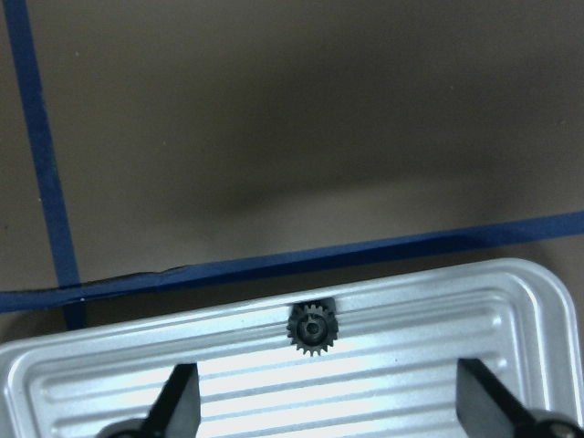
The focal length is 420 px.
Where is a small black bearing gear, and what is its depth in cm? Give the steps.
Position in the image: (313, 326)
Edges: (312, 303), (312, 355)
Apparent size = 355 − 303 = 52 px
Actual size ≈ 2.1 cm
Depth = focal length × actual size ÷ apparent size = 420 × 2.1 ÷ 52 = 17.0 cm
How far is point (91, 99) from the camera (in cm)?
18.2
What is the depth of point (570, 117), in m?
0.175
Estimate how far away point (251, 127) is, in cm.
18.1
